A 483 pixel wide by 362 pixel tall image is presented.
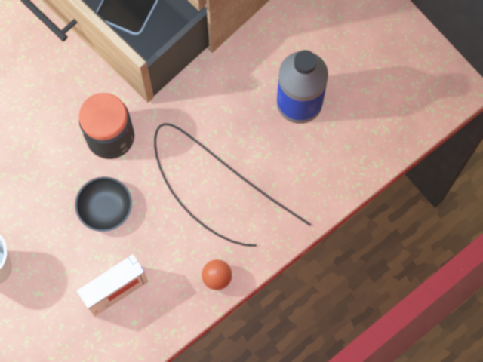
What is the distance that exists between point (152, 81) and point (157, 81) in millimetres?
16

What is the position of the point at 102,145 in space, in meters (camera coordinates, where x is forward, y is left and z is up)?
(1.563, 0.193, 0.050)

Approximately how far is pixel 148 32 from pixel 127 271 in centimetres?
38.2

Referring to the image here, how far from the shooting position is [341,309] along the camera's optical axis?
2.188 m

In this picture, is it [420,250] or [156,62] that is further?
[420,250]

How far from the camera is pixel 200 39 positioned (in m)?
1.626

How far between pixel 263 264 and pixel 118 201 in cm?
22.6

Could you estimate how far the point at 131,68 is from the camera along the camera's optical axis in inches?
61.38

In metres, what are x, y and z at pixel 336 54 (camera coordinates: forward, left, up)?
(1.678, -0.141, 0.188)

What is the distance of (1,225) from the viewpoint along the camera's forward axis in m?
1.603

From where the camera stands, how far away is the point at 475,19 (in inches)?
61.59

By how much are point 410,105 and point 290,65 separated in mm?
225

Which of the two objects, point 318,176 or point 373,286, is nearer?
point 318,176

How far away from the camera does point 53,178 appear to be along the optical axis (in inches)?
63.91

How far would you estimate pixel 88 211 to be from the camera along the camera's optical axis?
160.4 cm

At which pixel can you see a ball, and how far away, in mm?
(216, 274), 1540 mm

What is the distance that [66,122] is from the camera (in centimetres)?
164.7

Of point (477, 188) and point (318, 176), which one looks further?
point (477, 188)

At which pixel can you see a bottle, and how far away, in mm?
[301, 87], 1530 mm
